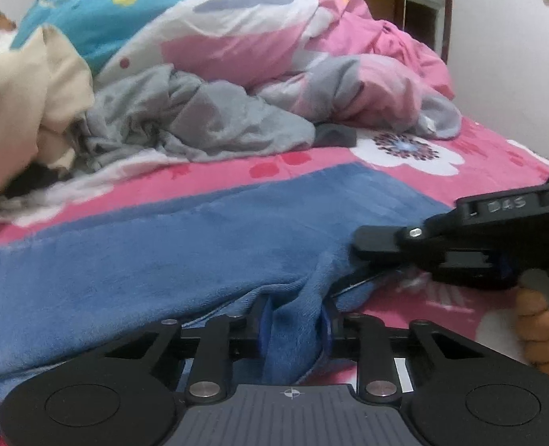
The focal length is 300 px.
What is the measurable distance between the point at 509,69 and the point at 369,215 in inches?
72.38

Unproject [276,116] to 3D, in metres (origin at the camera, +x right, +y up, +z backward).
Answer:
(0.001, 0.183, -0.496)

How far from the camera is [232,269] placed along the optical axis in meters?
0.191

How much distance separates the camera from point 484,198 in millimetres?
126

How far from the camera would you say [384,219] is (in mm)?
272

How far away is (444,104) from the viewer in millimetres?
605

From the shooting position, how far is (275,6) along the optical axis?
50.8 cm

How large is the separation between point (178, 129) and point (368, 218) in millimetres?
322

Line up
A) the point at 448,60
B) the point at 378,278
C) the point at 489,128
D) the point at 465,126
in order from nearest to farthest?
the point at 378,278 < the point at 465,126 < the point at 489,128 < the point at 448,60

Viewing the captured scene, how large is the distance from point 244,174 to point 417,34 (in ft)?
9.042

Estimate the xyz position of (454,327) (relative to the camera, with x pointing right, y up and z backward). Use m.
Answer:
(0.121, -0.071, -0.167)

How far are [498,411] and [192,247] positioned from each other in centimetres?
20.2

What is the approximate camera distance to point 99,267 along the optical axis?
177mm

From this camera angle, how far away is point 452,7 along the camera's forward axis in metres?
1.452

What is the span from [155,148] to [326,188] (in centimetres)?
29.1

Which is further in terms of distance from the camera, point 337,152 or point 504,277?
point 337,152

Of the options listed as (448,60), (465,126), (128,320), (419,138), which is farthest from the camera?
(448,60)

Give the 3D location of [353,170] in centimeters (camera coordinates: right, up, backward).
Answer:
(9.6, 6.5, -35.5)

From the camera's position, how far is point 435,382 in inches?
2.28

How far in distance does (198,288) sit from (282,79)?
1.719 ft

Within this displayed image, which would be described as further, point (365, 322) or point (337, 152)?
point (337, 152)

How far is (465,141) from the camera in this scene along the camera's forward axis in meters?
0.618

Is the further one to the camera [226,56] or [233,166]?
[226,56]
